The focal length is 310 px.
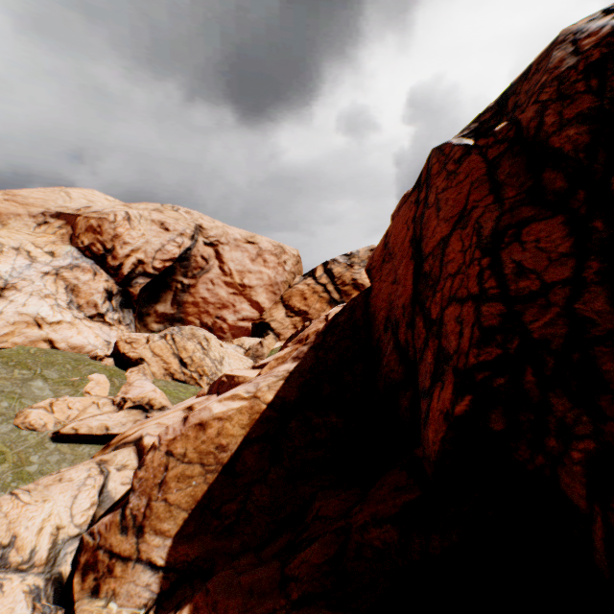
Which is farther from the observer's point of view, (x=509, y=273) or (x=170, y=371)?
(x=170, y=371)

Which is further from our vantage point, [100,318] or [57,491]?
[100,318]

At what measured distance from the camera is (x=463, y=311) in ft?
23.0

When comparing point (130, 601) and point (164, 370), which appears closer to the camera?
point (130, 601)

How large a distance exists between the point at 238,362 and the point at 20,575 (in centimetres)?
2185

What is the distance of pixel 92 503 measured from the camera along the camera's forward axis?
11.1 meters

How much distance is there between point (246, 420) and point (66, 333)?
25712mm

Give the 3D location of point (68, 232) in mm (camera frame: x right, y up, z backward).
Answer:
(-26476, 8257, -34094)

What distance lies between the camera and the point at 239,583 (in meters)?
6.55

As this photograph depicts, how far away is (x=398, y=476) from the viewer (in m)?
7.25

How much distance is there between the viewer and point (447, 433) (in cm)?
643

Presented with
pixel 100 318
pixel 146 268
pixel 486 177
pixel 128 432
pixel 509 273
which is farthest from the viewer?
pixel 146 268

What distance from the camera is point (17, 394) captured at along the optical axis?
1845 cm

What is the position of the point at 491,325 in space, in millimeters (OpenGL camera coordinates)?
(3640, -369, -6051)

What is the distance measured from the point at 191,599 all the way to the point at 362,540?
420cm

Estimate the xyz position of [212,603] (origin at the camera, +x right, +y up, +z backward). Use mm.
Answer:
(-1994, -6264, -6477)

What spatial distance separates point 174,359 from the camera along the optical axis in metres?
26.1

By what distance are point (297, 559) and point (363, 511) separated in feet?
5.64

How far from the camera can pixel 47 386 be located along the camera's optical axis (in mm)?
20078

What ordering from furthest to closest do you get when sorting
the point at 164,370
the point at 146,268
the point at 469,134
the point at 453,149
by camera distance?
the point at 146,268 > the point at 164,370 > the point at 469,134 > the point at 453,149

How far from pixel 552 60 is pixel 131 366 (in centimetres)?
2894

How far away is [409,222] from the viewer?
38.2 feet

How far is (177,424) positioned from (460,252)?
11278mm
